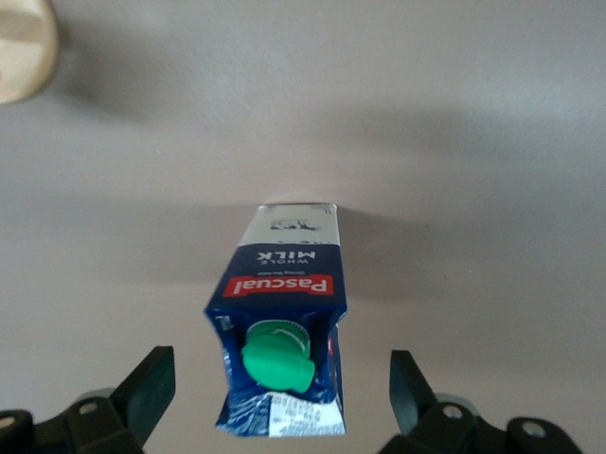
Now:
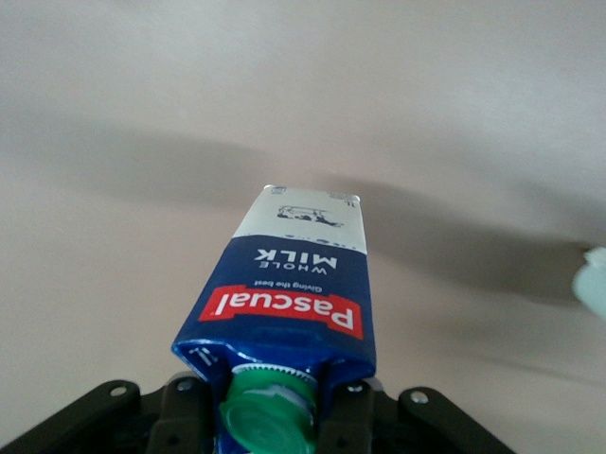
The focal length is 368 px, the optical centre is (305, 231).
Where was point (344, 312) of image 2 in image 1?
moved
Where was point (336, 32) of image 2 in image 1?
[464, 120]
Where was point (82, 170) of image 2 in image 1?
[178, 315]
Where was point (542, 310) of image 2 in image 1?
out of view
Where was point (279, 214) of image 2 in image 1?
moved
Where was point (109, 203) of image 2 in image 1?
[210, 345]
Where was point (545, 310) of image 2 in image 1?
out of view
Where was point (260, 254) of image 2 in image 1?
moved
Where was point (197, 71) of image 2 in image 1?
[302, 189]
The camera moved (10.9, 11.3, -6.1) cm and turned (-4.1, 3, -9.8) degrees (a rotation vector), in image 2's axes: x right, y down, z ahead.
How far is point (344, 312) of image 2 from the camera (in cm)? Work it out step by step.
Same point in image 1: it moved, so can't triangulate
Depth by eye: about 12.1 cm
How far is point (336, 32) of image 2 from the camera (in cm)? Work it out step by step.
Same point in image 1: (464, 120)
Lens distortion: small
Without the rotation = (464, 120) rotated by (4.1, -3, 9.8) degrees = (463, 121)
Disparity in x = 463 - 336 = 127 px
Pixels from centre = 463 - 305 = 158 px
Depth = (focal length * move right - pixels from centre * move ahead) / disparity = (368 * 10.9 - 158 * (-6.1)) / 127 = (4011.2 - (-963.8)) / 127 = 4975 / 127 = 39.2 cm
